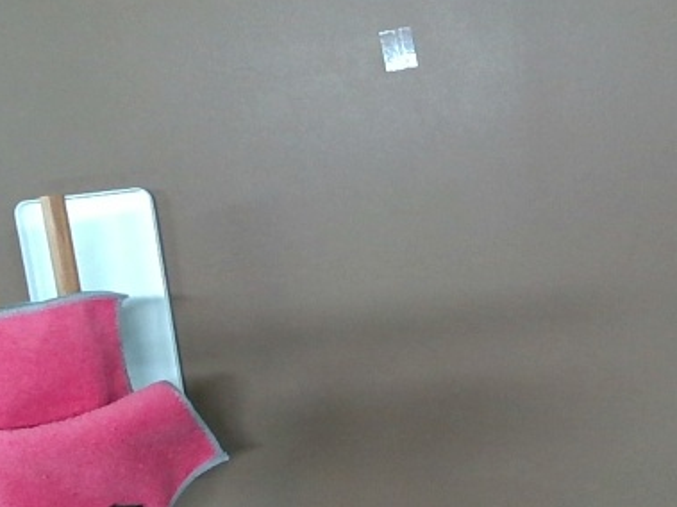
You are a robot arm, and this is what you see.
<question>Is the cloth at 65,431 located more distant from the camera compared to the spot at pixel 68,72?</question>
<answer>no</answer>
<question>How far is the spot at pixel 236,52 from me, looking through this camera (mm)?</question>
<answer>533 millimeters</answer>
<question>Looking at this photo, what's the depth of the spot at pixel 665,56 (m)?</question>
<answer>0.51 meters</answer>
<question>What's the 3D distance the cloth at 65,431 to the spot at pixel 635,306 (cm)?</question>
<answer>42 centimeters</answer>
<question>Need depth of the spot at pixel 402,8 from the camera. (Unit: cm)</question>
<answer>52 centimeters</answer>
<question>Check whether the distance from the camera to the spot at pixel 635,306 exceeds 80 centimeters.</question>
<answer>no</answer>
